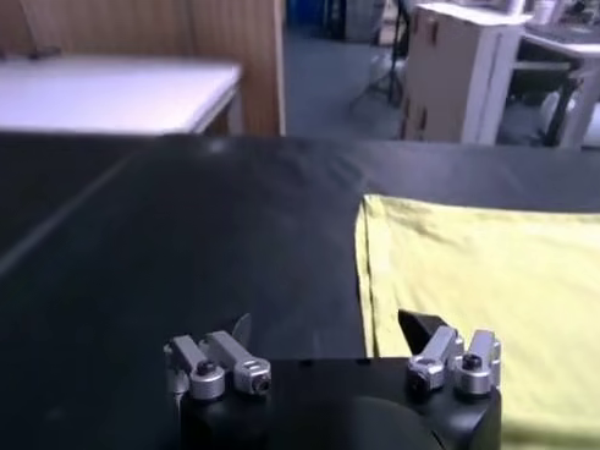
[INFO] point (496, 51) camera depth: 103 centimetres
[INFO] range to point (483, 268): 36 centimetres
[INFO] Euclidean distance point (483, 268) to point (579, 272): 9 centimetres
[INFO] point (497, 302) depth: 33 centimetres
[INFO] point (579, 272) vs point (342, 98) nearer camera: point (579, 272)
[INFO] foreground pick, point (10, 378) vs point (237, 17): point (10, 378)
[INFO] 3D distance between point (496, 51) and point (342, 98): 241 centimetres
